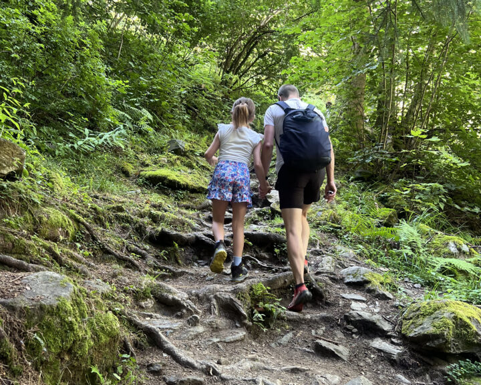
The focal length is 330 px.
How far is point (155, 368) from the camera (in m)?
2.426
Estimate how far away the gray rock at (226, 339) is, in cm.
311.1
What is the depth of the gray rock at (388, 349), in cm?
312.4
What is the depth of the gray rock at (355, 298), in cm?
405.5
